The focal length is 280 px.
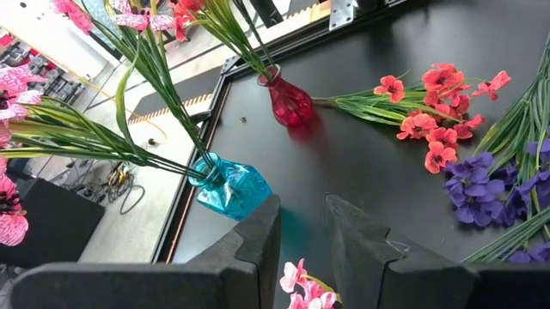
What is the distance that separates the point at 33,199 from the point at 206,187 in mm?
2465

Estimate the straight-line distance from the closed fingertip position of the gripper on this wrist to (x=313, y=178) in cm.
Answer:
29.5

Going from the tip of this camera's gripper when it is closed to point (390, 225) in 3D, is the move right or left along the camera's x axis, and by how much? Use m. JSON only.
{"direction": "right", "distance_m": 0.116}

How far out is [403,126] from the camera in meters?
0.307

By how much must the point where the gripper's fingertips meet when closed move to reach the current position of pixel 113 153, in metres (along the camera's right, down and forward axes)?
(-0.149, -0.022, 0.123)

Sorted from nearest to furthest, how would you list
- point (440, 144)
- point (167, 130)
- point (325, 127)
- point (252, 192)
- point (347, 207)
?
point (347, 207) → point (440, 144) → point (252, 192) → point (325, 127) → point (167, 130)

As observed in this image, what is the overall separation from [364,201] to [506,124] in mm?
171

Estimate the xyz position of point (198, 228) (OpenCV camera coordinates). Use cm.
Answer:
(-13.5, 12.2, 47.1)

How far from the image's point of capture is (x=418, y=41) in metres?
0.441

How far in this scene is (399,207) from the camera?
31.4 cm

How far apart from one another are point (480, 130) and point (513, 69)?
0.097m

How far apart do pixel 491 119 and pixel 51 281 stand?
1.294 feet

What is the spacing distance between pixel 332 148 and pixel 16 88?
345 mm

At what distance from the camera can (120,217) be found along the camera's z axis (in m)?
2.276

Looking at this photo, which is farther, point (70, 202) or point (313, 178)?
point (70, 202)

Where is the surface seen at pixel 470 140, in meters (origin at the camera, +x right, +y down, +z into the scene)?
(0.220, -0.019, 0.314)

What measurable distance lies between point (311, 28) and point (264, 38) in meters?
0.158

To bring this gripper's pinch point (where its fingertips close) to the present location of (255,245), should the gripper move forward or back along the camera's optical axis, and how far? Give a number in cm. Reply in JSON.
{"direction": "back", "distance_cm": 4.4}

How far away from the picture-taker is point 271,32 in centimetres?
72.5

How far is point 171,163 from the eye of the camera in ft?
0.950

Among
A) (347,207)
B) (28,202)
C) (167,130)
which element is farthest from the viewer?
(167,130)

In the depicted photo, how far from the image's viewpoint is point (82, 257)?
224.8 centimetres

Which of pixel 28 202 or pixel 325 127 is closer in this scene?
pixel 325 127

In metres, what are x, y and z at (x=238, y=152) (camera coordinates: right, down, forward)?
(-0.073, -0.009, 0.525)

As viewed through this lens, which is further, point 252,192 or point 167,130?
point 167,130

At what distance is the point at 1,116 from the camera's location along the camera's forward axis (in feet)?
0.476

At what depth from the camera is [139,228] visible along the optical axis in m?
2.053
